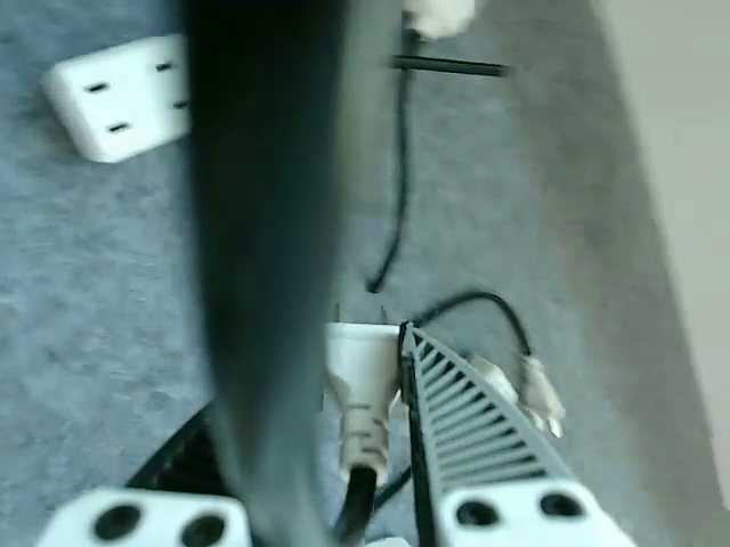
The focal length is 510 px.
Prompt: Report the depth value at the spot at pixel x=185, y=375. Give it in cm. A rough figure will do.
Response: Maybe 21 cm.

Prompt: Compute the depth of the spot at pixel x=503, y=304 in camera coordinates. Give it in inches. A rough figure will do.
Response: Depth: 12 in.

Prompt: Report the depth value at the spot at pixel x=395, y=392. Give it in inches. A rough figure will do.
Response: Approximately 5 in.

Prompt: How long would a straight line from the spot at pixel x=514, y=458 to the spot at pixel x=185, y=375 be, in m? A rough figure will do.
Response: roughly 0.16 m

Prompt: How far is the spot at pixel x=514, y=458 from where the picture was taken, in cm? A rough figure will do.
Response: Close to 8 cm.

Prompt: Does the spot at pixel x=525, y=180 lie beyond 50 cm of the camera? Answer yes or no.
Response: no

